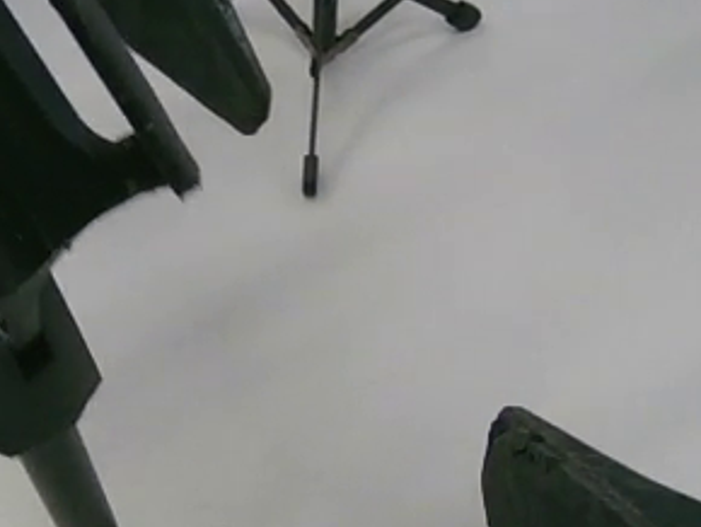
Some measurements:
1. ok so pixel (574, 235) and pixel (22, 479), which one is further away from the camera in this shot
Pixel (574, 235)
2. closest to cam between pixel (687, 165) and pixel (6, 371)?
Pixel (6, 371)
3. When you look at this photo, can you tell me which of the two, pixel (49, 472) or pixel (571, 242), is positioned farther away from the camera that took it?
Pixel (571, 242)
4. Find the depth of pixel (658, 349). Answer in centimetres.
Approximately 47 centimetres
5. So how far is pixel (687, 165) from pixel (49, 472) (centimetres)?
Approximately 44 centimetres
